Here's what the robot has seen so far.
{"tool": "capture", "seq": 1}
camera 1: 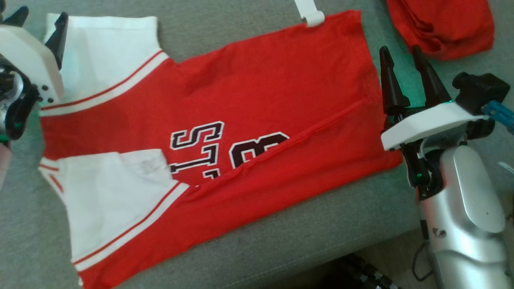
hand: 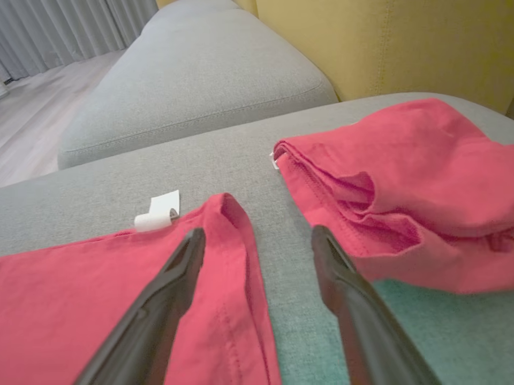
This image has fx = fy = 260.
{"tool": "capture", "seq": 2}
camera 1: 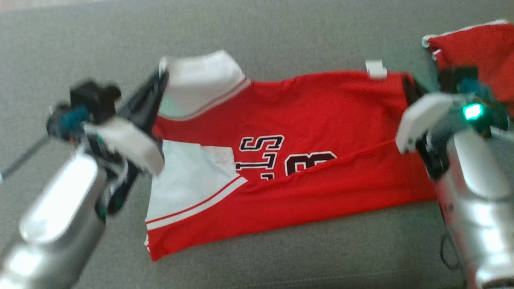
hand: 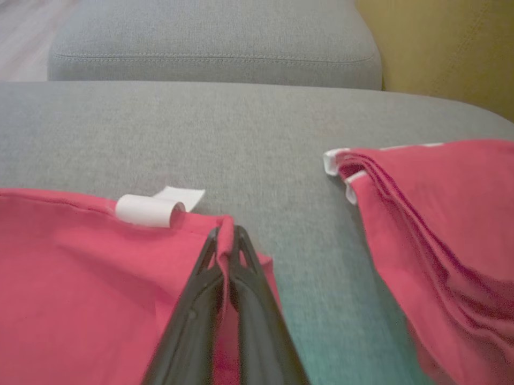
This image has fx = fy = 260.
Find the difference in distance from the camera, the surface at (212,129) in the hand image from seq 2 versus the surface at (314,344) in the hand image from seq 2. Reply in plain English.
The gap is 9.3 centimeters.
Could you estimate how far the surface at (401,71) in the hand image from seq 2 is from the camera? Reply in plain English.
Estimated at 44.7 centimeters.
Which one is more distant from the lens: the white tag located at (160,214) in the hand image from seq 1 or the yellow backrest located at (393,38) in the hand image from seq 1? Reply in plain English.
Farther: the yellow backrest
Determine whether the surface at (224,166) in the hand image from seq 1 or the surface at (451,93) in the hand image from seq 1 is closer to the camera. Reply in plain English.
the surface at (224,166) in the hand image from seq 1
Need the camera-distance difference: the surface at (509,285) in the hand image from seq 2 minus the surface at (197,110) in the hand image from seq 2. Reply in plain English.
Close to -14.9 centimeters.
